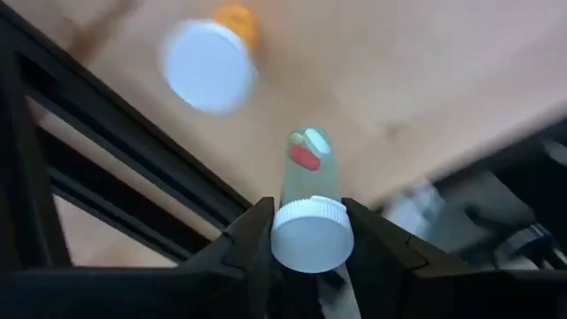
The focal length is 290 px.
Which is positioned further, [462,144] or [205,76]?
[462,144]

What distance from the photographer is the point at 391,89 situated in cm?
15.4

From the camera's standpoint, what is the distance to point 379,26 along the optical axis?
0.443ft

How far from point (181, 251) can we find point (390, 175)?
0.500ft

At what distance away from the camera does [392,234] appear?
74 mm

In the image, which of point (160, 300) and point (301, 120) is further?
point (301, 120)

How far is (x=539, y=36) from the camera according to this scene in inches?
5.38

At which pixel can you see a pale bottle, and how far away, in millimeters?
(310, 208), 89 millimeters

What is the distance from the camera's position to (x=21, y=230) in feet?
0.346

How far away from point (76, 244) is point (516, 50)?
0.986 feet

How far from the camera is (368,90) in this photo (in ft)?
0.508

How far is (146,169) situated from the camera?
0.163m

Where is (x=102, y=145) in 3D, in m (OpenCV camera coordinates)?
(-0.098, -0.009, 0.153)

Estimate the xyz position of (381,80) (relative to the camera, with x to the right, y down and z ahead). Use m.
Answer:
(0.051, -0.043, 0.151)

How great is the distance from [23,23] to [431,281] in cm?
18.8

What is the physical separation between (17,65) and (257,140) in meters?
0.116

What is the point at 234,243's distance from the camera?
6.9 cm

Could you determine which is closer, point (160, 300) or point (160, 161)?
point (160, 300)
